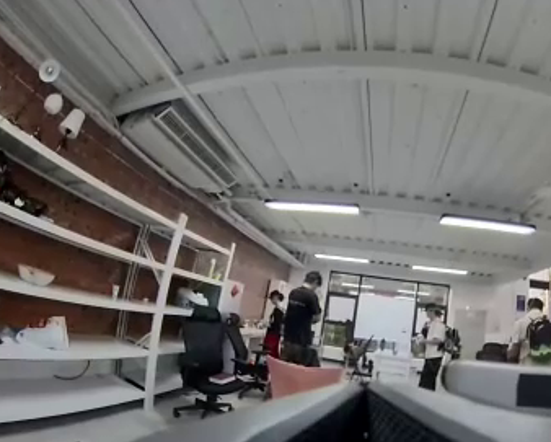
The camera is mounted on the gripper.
Distance of pixel <176, 175> from the lens (metres)? 3.16
What is the depth value of pixel <206, 297> (metres)? 3.31
Judge whether pixel <294, 56> lies more than 0.9 m away from the camera. True or false? True
What distance is pixel <238, 247> from the camera at (metres)? 4.67
